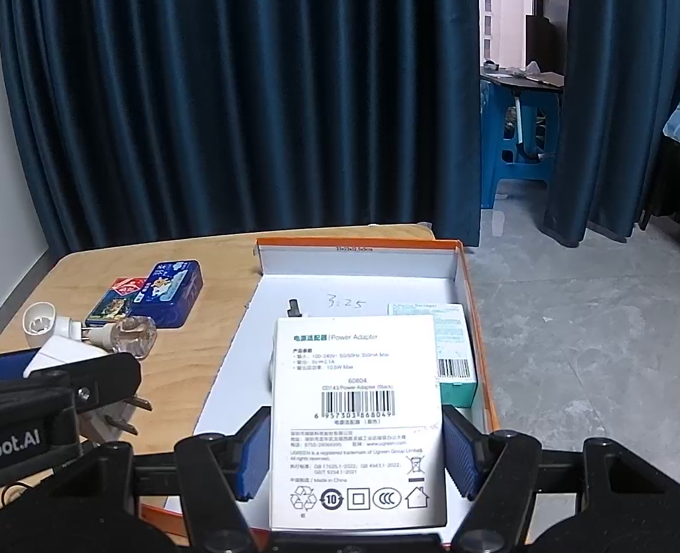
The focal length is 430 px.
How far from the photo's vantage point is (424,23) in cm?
91.5

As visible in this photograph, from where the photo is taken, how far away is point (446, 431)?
4.61 inches

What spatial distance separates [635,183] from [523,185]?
497 mm

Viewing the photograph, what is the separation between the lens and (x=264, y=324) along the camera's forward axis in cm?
42.1

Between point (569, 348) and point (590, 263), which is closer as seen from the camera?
point (569, 348)

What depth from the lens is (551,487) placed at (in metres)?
0.08

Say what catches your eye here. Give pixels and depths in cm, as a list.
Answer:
- white power adapter box [357,415]: 12.4 cm
- teal carton [454,351]: 32.6 cm

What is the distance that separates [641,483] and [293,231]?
1.780 feet

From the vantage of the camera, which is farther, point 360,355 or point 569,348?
point 569,348

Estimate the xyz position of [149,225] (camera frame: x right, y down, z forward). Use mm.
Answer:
(-538, -152, 1148)

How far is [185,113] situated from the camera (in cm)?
98.6

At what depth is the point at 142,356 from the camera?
1.268 ft

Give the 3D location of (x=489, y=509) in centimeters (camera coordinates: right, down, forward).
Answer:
(2.4, 3.8, 6.1)

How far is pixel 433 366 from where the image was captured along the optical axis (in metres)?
0.13

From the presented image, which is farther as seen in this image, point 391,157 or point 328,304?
point 391,157

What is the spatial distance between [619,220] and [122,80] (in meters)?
1.52

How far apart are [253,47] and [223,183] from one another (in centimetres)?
39.0

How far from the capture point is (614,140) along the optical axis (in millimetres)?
1091
